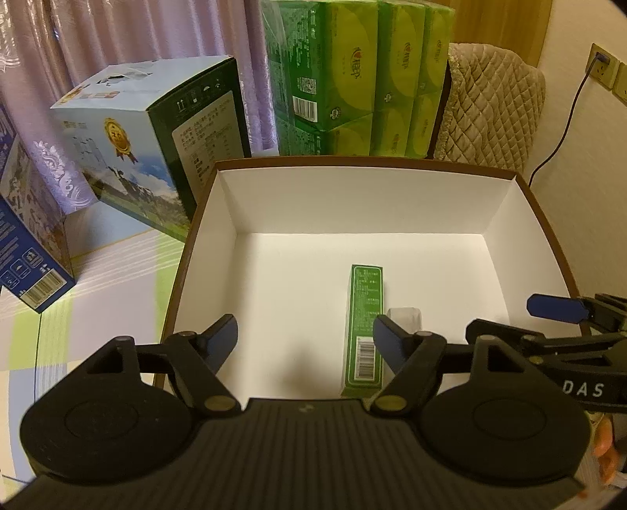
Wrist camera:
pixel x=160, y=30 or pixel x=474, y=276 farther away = pixel x=160, y=30
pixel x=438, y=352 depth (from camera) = 8.4cm
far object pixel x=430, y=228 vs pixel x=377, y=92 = pixel x=430, y=228
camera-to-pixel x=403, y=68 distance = 27.6cm
